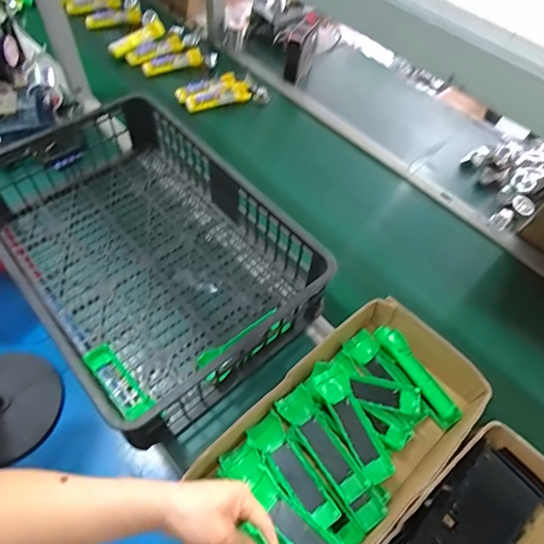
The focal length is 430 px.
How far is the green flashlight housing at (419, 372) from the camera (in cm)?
67.9
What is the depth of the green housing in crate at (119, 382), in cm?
68.8
